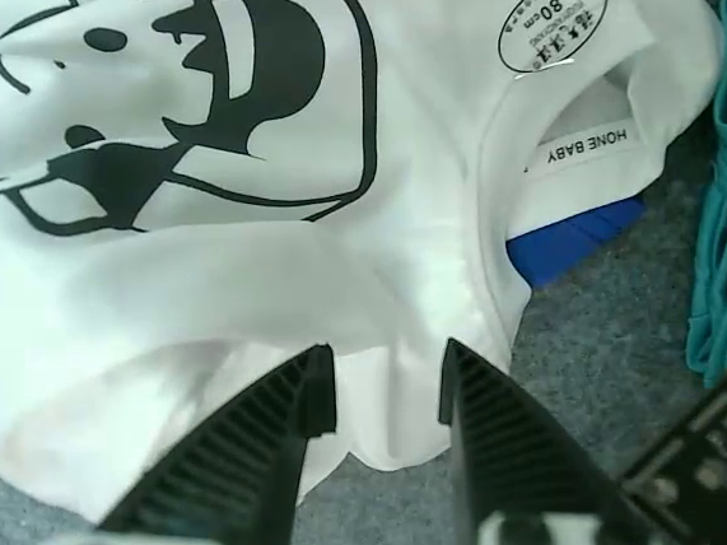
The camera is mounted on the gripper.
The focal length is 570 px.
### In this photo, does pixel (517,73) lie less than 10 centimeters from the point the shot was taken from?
no

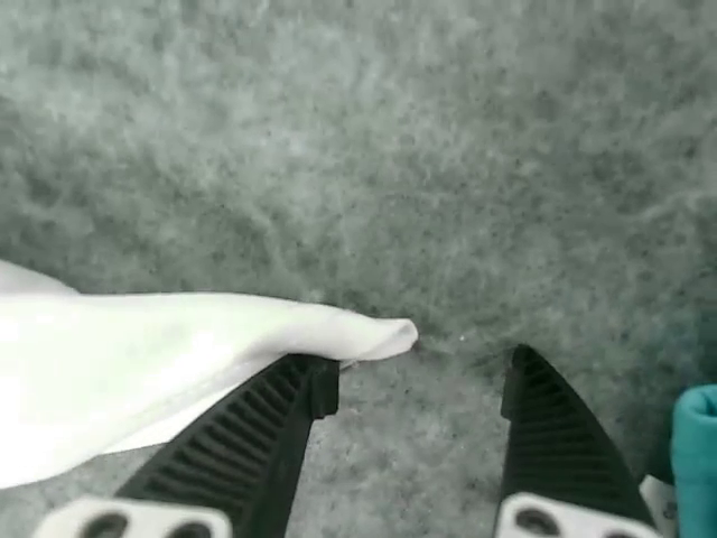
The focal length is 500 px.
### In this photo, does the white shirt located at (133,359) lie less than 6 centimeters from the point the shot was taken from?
no

